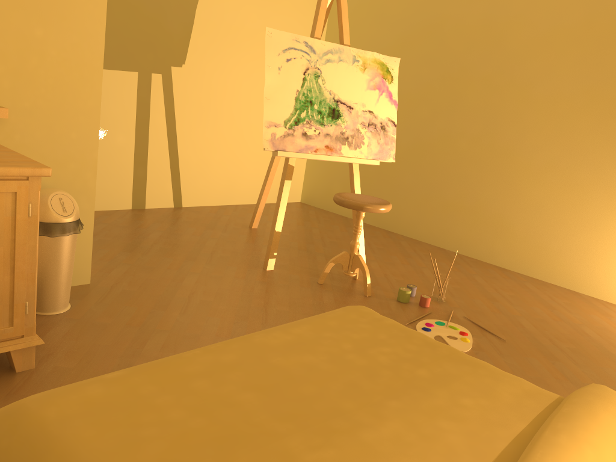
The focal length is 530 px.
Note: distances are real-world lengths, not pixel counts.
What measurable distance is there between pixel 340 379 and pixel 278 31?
97.6 inches

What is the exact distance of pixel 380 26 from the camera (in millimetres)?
4947

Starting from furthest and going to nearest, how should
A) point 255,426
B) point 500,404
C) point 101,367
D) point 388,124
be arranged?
point 388,124 → point 101,367 → point 500,404 → point 255,426

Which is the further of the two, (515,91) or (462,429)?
(515,91)

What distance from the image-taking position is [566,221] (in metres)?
3.97

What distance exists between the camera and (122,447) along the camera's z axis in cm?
92

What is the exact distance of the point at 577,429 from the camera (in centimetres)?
108

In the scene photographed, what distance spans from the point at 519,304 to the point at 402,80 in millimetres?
2351

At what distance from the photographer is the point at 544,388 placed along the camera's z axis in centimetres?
234

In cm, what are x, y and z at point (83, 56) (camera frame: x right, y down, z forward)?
(-100, -78, 238)

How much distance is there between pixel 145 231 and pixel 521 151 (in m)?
2.90

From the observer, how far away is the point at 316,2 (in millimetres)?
5183

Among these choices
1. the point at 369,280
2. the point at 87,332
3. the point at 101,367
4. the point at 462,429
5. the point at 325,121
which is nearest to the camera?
the point at 462,429

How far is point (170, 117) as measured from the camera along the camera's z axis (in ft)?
14.3

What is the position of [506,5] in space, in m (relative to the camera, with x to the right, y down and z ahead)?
(1.54, -1.76, 4.16)

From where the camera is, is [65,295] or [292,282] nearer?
[65,295]

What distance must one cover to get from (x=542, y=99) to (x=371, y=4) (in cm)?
190

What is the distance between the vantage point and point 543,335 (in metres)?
2.96

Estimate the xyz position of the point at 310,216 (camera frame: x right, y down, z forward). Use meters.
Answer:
(0.03, -0.14, 5.12)

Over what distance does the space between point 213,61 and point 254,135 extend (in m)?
0.81

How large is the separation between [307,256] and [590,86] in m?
2.35

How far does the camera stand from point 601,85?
375cm

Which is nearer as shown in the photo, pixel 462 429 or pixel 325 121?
pixel 462 429
